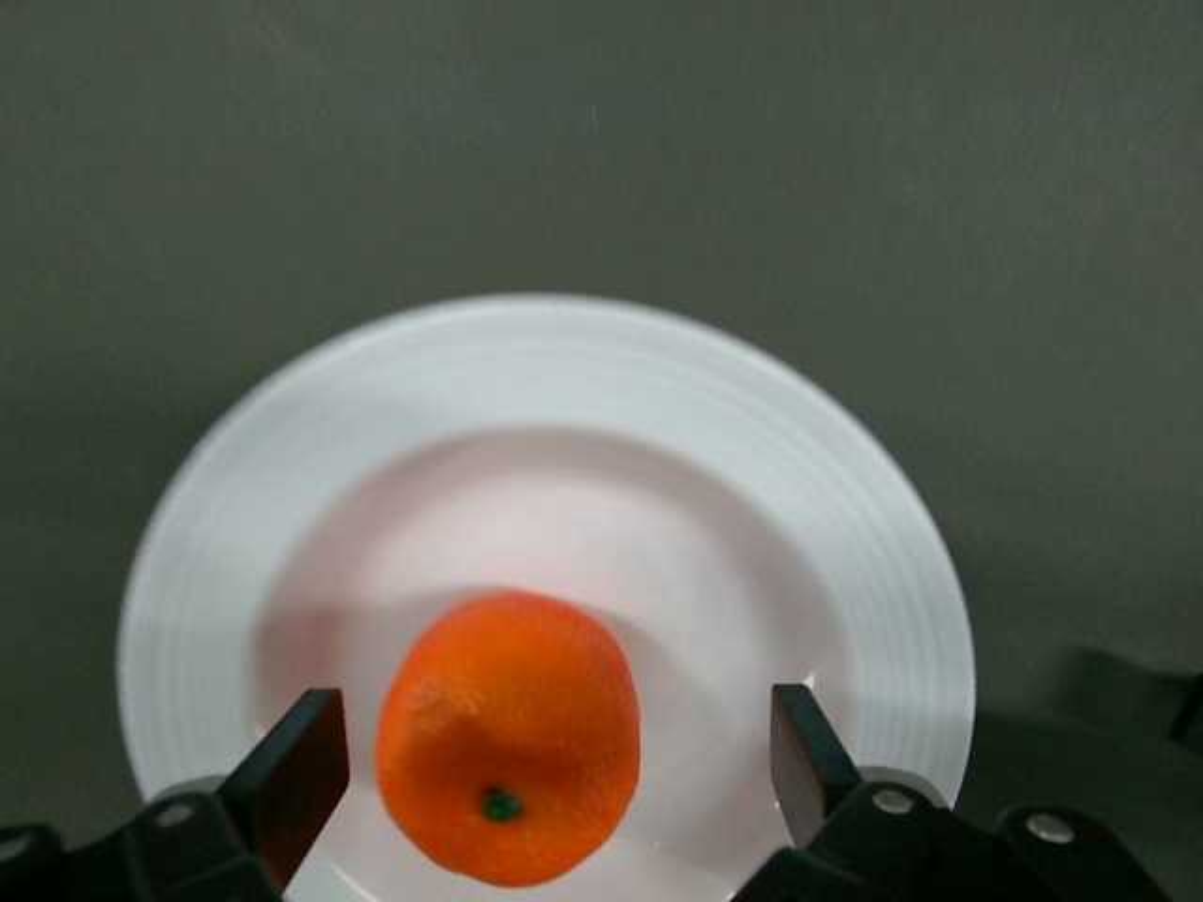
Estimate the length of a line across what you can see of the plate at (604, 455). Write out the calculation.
Real span ≈ 21.3 cm
Opposite edges: (126, 598), (961, 598)
Apparent span = 961 − 126 = 835 px
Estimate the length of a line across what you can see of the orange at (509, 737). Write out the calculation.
Real span ≈ 6.1 cm
Opposite edges: (388, 697), (636, 779)
Apparent span = √((636 − 388)² + (779 − 697)²) = 261 px
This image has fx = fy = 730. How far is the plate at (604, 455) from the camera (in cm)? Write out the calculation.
Depth = focal length × real span / apparent span = 730 × 21.3 / 835 = 18.6 cm
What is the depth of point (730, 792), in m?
0.216
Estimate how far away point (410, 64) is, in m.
0.185
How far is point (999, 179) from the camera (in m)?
0.188
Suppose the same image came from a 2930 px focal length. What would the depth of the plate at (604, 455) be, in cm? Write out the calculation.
Depth = focal length × real span / apparent span = 2930 × 21.3 / 835 = 74.7 cm
